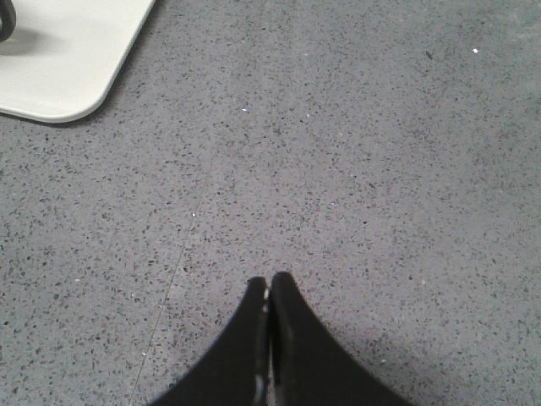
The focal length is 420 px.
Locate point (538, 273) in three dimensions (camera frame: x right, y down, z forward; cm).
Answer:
(19.2, 5.7, 29.9)

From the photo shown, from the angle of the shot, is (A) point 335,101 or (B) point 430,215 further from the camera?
(A) point 335,101

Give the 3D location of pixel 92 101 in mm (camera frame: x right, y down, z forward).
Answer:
(-128, -67, 307)

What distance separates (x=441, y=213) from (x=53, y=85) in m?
0.313

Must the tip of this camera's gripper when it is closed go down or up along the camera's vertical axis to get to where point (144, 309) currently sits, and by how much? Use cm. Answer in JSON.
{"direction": "down", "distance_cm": 3.7}

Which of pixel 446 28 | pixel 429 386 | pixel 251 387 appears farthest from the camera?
pixel 446 28

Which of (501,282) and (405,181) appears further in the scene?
(405,181)

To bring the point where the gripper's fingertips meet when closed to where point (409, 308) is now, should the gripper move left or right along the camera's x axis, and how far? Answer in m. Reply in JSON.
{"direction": "right", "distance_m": 0.089}

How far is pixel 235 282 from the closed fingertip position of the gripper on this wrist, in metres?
0.154

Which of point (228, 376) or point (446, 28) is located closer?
point (228, 376)

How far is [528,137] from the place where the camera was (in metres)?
0.369

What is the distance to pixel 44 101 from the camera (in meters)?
0.317

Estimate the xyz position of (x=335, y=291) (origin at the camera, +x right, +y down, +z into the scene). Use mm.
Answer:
(44, 64, 272)

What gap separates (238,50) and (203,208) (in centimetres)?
16.5

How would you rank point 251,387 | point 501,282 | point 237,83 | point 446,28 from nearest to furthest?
1. point 251,387
2. point 501,282
3. point 237,83
4. point 446,28

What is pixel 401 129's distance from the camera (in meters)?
0.353

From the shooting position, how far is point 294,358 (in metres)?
0.074

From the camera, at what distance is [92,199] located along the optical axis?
0.282 m

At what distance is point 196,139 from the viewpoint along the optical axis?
1.048ft

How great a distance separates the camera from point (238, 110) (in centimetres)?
34.0

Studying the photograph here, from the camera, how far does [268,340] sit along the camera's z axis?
0.087 meters

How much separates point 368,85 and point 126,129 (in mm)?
213

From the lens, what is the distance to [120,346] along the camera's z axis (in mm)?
238

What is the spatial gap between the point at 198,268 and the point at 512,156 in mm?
277

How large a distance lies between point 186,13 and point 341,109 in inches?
6.80

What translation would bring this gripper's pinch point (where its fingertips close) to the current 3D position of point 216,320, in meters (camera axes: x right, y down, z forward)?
(-0.034, 0.045, 0.136)

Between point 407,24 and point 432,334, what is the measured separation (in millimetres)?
311
